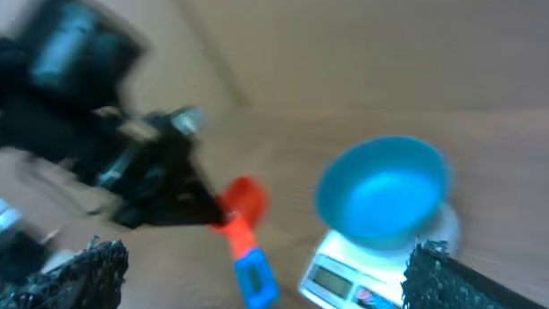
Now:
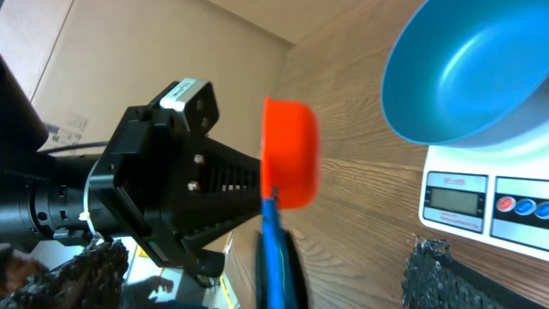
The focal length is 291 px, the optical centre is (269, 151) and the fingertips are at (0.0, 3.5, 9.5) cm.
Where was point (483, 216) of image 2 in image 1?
[346, 298]
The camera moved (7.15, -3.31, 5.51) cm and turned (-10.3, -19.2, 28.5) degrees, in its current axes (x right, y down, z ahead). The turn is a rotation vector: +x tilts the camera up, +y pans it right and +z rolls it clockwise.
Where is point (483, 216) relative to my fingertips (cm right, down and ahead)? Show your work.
In image 1: (346, 298)
Lens distortion: small
With the camera's turn undone = (346, 298) rotated by (10.3, 19.2, -28.5) degrees = (513, 175)
Parallax in y = 175 - 216 = -41 px
Pixels from centre = 175 - 151 = 24 px
Depth = (focal length * move down - pixels from centre * move ahead) / parallax = (291 * (-3.31) - 24 * 5.51) / (-41) = (-963.21 - 132.24) / (-41) = -1095.45 / (-41) = 26.7 cm
Right of the camera ~ 19.8 cm
Down from the camera ~ 6.1 cm
From the fingertips = (right, down, depth) - fingertips = (19.8, 6.1, 26.7) - (0.0, 3.5, 9.5) = (19.8, 2.6, 17.2) cm
Is that point where the fingertips would close? no
